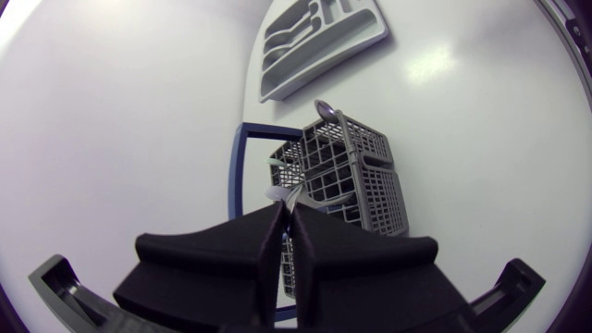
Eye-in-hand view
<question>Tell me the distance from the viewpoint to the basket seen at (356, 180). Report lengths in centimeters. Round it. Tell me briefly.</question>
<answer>The z-distance from the camera to the basket seen at (356, 180) is 20 cm.</answer>
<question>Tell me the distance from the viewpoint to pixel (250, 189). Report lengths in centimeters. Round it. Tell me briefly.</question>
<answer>The z-distance from the camera to pixel (250, 189) is 61 cm.</answer>
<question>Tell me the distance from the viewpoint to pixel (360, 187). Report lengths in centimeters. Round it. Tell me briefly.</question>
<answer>The z-distance from the camera to pixel (360, 187) is 19 cm.</answer>
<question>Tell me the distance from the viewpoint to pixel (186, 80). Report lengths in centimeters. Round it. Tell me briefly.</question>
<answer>The z-distance from the camera to pixel (186, 80) is 65 cm.</answer>
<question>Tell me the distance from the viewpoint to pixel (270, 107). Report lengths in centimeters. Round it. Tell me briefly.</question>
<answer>The z-distance from the camera to pixel (270, 107) is 59 cm.</answer>
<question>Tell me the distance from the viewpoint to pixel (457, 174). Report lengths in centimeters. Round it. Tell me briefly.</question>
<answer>The z-distance from the camera to pixel (457, 174) is 20 cm.</answer>
